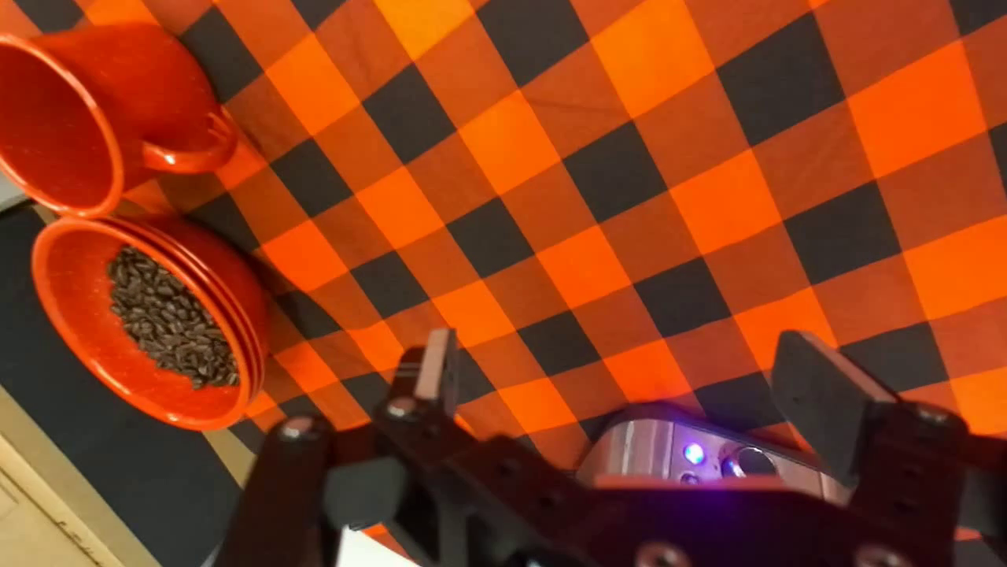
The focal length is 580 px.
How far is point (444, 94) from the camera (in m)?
0.290
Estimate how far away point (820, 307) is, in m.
0.290
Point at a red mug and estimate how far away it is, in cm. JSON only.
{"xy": [157, 94], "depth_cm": 29.8}
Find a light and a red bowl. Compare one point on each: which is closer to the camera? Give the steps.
Light: pixel (693, 453), depth ≈ 31.6 cm
Red bowl: pixel (58, 290), depth ≈ 38.8 cm
Comparison: 31.6 < 38.8
Closer: light
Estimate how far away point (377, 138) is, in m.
0.316
